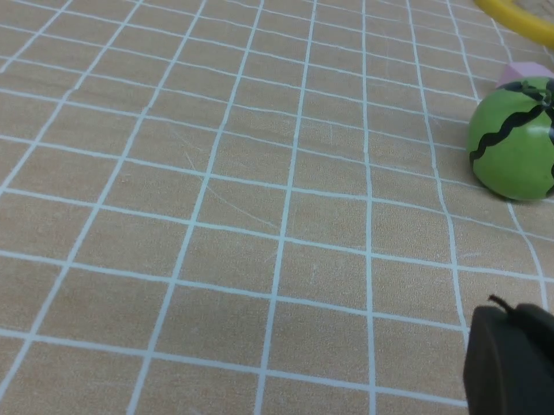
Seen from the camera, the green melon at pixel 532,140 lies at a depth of 0.286 metres.
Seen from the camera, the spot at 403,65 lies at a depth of 0.440 metres.
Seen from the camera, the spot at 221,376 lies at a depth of 0.213 metres.
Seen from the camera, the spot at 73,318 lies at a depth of 0.221 metres.
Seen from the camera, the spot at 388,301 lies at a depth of 0.255 metres.
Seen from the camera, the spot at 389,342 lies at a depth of 0.238 metres.
